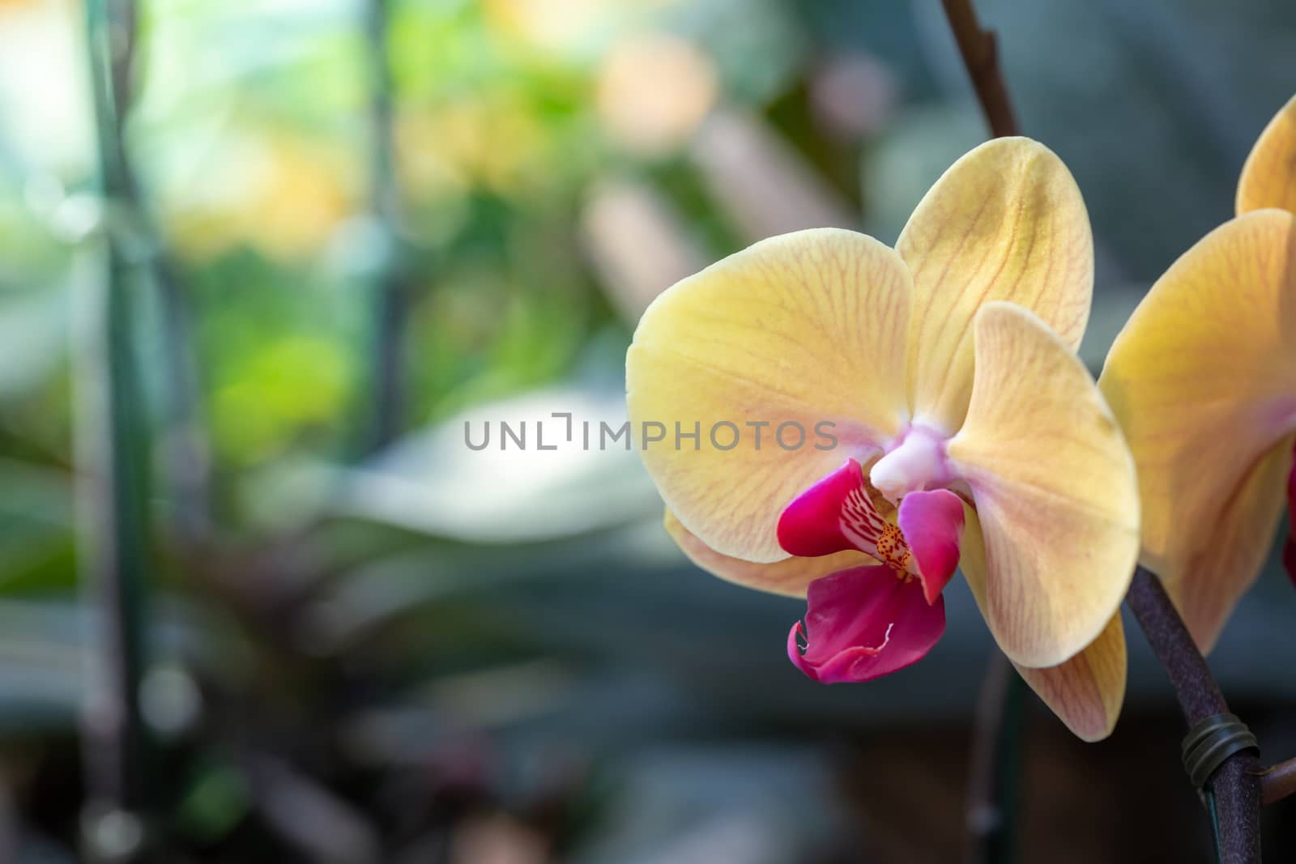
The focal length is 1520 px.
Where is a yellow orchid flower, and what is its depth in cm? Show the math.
Location: (906, 434)
Edge pixels: (751, 248), (1124, 688)
Span in pixels = √((1124 - 751)² + (688 - 248)²) = 577 px
Actual span ≈ 8.5 cm
Depth = focal length × actual span / span in pixels = 1520 × 8.5 / 577 = 22.4 cm
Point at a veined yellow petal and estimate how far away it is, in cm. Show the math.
Location: (1046, 490)
Edge pixels: (1017, 306), (1067, 658)
Span in pixels = √((1067 - 1017)² + (658 - 306)²) = 356 px
Actual span ≈ 4.8 cm
Depth = focal length × actual span / span in pixels = 1520 × 4.8 / 356 = 20.5 cm
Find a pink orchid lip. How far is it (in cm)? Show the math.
Location: (871, 593)
Edge pixels: (853, 679), (861, 466)
Span in pixels = √((861 - 853)² + (679 - 466)²) = 213 px
Actual span ≈ 3.1 cm
Depth = focal length × actual span / span in pixels = 1520 × 3.1 / 213 = 22.1 cm
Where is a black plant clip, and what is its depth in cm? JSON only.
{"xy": [1215, 745], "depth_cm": 18.8}
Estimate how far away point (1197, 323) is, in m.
0.211
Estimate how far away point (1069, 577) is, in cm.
20.7
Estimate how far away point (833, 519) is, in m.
0.222
